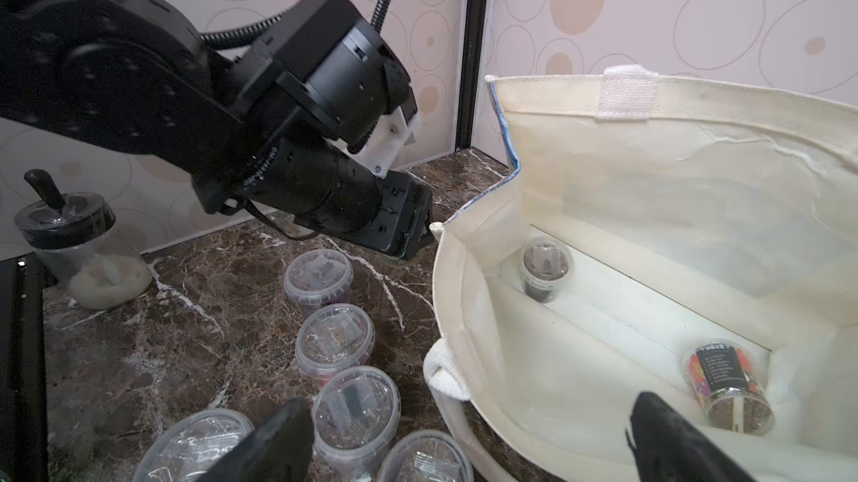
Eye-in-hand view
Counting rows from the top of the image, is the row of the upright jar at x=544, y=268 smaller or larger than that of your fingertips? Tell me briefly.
The row number is smaller for the upright jar at x=544, y=268.
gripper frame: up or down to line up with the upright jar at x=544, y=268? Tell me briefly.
Move the gripper down.
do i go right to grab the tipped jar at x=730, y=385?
yes
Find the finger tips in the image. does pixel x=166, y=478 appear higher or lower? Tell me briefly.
Pixel x=166, y=478 is lower in the image.
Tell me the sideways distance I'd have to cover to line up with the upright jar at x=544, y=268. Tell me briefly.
Approximately 0.090m right.
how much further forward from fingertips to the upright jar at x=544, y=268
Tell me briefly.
Something like 0.291m.
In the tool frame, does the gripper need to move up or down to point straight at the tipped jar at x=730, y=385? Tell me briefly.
You'd move down.
